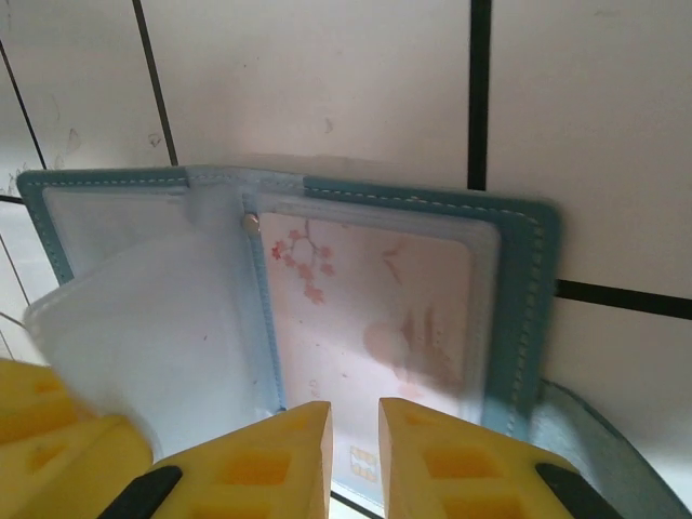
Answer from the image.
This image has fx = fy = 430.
<question>which of the point at 280,169 and the point at 411,182 does the camera see from farther away
1: the point at 280,169
2: the point at 411,182</question>
<answer>1</answer>
<question>which of the pale pink card at 378,292 and the point at 80,146 does the camera see from farther away
1: the point at 80,146
2: the pale pink card at 378,292</question>
<answer>1</answer>
<question>which of the point at 245,62 and the point at 668,40 does the camera see from farther away
1: the point at 245,62
2: the point at 668,40</question>
<answer>1</answer>
